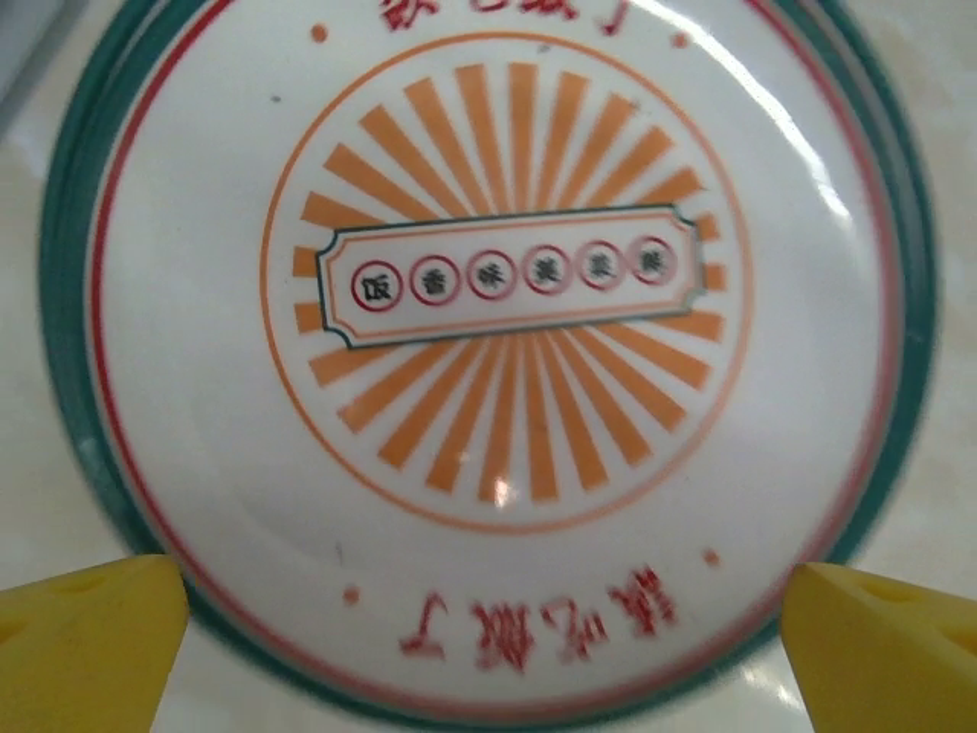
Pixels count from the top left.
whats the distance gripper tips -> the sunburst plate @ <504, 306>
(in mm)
65 mm
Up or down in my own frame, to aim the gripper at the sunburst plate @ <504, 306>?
up
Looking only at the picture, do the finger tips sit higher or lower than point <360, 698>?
higher
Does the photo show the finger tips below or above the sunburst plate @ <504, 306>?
below
